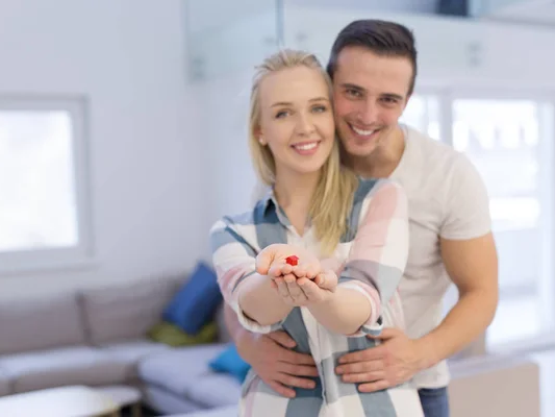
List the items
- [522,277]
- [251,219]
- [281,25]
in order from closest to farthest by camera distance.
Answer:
[251,219] → [281,25] → [522,277]

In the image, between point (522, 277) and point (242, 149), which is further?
point (522, 277)

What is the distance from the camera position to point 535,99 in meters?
6.52

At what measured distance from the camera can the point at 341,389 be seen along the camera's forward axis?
4.74ft

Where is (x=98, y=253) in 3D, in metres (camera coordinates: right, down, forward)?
(-1.29, 0.33, 5.83)

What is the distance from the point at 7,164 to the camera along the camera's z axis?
18.7ft

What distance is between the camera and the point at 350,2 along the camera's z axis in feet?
17.1

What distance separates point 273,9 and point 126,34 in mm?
1703

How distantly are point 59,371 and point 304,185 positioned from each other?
365 cm

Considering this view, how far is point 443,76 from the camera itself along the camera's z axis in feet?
18.6

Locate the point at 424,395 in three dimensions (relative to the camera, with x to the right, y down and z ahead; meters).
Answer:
(0.32, 0.41, 1.77)

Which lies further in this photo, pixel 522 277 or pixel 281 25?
pixel 522 277

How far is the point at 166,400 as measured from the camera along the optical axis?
15.7 ft

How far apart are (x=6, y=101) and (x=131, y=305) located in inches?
64.7

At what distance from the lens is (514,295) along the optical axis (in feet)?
21.7

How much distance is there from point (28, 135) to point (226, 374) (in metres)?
2.41

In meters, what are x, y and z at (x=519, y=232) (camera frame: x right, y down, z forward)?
(1.97, 0.20, 6.58)

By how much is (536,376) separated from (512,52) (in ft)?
12.3

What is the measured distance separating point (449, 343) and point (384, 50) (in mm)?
618

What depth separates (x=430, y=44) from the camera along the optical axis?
17.4ft

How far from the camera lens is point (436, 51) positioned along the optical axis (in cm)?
533

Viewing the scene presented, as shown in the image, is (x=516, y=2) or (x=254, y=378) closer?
(x=254, y=378)

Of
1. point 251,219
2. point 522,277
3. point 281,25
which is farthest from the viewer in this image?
point 522,277
